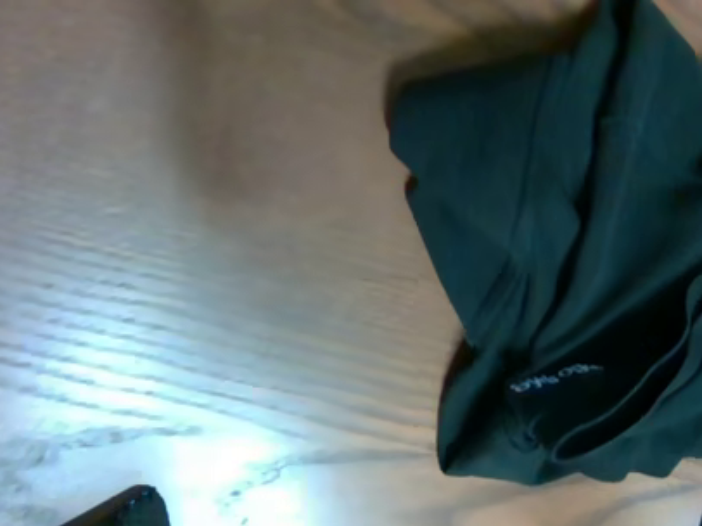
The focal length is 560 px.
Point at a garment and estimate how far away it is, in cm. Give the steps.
Position in the image: (676, 275)
Endpoints: (678, 33), (681, 458)
Size in pixels = √((681 - 678)² + (458 - 33)²) = 425 px
Physical size ≈ 23.8 cm
Depth = focal length · physical size / size in pixels = 560 · 23.8 / 425 = 31.4 cm
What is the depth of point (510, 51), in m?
0.251
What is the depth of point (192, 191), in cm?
22.1
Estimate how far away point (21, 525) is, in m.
0.229
